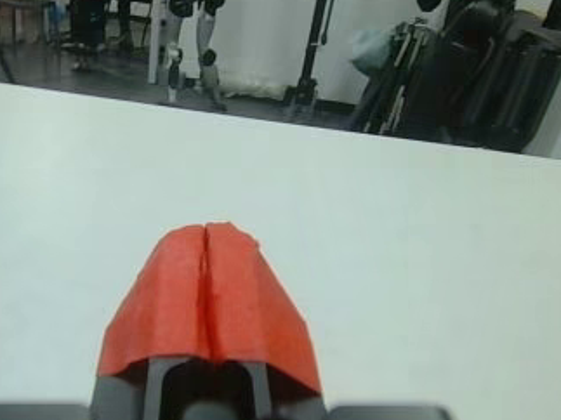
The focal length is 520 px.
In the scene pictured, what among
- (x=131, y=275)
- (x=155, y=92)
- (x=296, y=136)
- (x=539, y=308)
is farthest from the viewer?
(x=155, y=92)

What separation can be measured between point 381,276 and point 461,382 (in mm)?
98

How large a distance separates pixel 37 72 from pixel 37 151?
3.36 m

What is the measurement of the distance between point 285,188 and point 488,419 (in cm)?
26.6

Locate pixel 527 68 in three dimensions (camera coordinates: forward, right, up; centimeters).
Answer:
(290.9, 120.5, 68.3)

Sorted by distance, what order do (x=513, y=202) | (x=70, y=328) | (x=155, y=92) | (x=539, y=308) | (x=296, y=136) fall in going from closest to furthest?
(x=70, y=328) → (x=539, y=308) → (x=513, y=202) → (x=296, y=136) → (x=155, y=92)

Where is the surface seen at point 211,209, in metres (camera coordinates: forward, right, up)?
(0.404, -0.054, 0.001)

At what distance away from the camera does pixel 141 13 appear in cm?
384.0

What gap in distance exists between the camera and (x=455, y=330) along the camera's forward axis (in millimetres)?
313

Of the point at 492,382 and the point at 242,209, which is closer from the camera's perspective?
the point at 492,382

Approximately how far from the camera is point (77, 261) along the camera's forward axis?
304 mm

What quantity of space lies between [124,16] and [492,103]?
2539 mm

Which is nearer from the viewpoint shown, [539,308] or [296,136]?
[539,308]

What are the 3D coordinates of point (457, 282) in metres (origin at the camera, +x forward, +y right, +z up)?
(0.366, 0.118, -0.050)

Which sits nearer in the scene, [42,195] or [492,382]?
[492,382]

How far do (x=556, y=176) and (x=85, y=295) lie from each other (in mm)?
548

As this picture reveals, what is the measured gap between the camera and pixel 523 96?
2936 millimetres

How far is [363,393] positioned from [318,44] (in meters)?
3.22

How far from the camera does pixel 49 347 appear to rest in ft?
0.76

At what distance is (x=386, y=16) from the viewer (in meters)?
3.48

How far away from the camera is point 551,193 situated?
57.4cm

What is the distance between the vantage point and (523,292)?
372 mm

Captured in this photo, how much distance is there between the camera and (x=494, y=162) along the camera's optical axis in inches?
25.21
